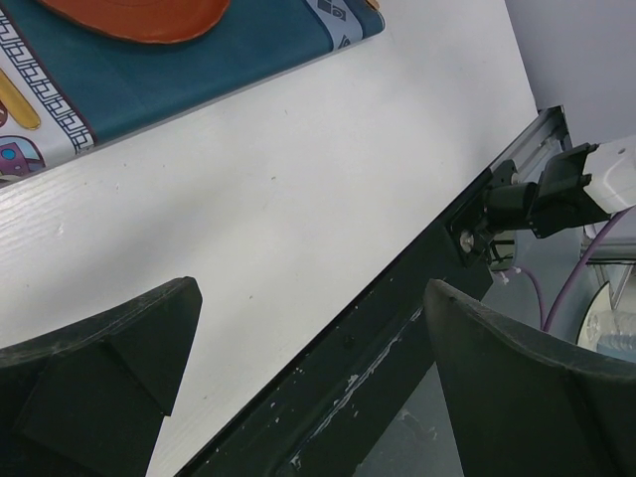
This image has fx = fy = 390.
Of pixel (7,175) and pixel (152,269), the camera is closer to pixel (7,175).
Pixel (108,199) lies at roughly 0.262 metres from the camera.
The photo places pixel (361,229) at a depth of 0.403 metres.
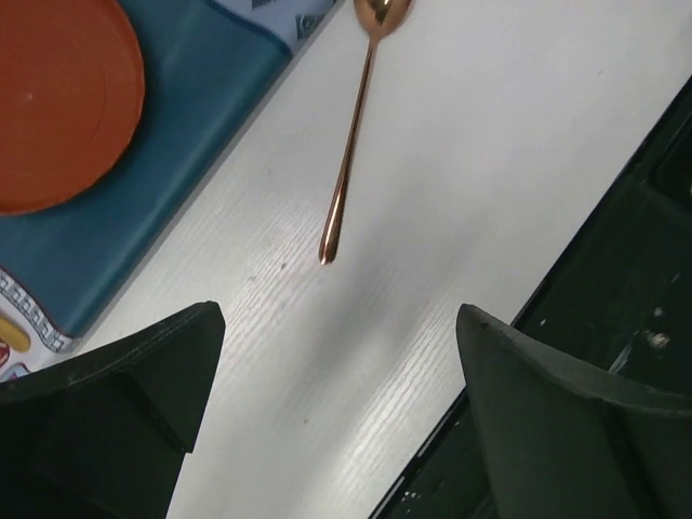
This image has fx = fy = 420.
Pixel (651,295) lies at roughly 0.277 metres from the camera.
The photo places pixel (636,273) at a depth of 0.278 metres.
